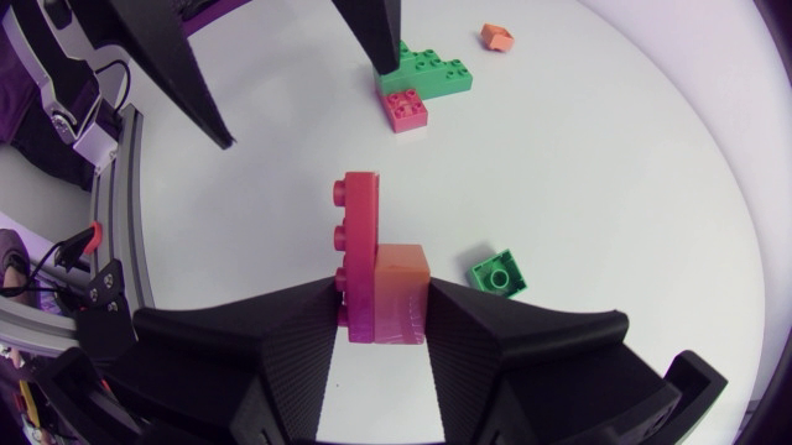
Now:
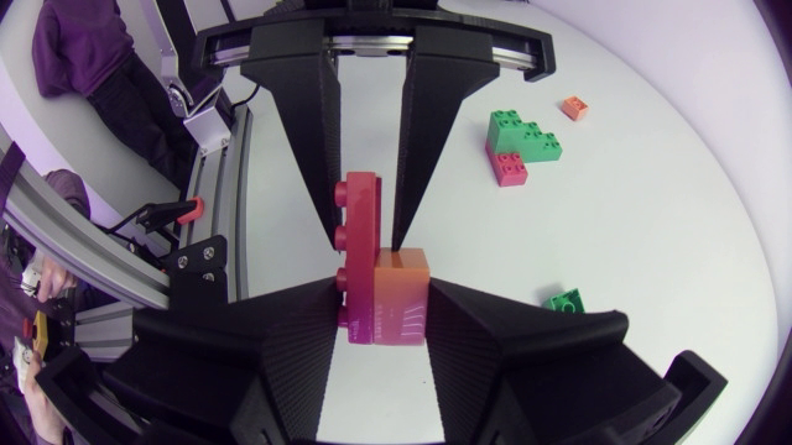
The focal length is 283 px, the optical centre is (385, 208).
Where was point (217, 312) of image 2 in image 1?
on the gripper
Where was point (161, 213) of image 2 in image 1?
[71, 248]
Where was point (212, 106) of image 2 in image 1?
[94, 122]
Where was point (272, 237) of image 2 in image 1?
[165, 246]
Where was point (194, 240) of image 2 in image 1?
[100, 269]
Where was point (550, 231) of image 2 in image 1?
[465, 178]
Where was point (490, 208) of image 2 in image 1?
[384, 162]
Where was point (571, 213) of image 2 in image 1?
[491, 151]
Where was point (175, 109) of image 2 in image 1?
[62, 136]
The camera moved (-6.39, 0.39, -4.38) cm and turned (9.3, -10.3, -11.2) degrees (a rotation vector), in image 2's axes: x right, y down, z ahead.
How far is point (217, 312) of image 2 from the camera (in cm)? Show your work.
In image 1: it moves with the camera, so can't triangulate
Estimated depth ≈ 4.9 cm
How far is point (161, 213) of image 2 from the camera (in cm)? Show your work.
In image 1: (71, 248)
Lens distortion: too large to triangulate
Estimated depth ≈ 26.1 cm
